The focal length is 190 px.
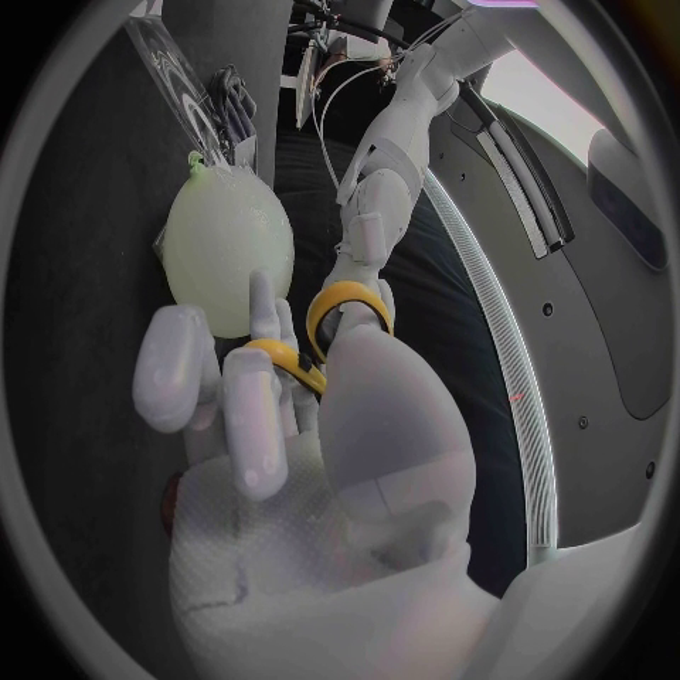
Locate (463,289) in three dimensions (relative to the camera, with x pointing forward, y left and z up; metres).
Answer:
(1.332, -1.056, 0.323)

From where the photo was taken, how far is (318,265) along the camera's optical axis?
0.972m

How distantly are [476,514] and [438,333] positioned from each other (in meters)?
0.844

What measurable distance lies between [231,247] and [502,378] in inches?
63.40

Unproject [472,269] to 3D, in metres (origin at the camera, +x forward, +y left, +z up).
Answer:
(1.390, -1.218, 0.491)

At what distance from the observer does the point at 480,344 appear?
1129 millimetres

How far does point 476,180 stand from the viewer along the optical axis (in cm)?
128.6

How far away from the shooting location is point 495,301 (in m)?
1.177

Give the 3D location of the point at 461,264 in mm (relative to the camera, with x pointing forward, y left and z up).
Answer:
(1489, -1169, 555)

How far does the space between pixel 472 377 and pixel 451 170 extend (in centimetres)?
185.8

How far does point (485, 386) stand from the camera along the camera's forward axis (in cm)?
99.0

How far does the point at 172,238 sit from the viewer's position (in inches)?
5.26

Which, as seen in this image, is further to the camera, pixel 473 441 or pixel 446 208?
pixel 446 208

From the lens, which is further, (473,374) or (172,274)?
(473,374)

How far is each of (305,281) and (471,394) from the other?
105.8cm

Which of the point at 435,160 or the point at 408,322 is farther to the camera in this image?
the point at 435,160

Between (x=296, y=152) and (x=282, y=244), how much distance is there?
6.708ft

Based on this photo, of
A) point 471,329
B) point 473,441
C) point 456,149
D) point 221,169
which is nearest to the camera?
point 221,169

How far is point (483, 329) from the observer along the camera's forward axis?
1.206 meters

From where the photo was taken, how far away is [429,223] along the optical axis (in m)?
1.640

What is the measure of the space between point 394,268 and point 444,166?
164.6 cm

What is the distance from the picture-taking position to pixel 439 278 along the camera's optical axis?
1.282 meters

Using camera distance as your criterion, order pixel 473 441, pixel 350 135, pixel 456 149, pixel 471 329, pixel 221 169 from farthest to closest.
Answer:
pixel 350 135, pixel 456 149, pixel 471 329, pixel 473 441, pixel 221 169
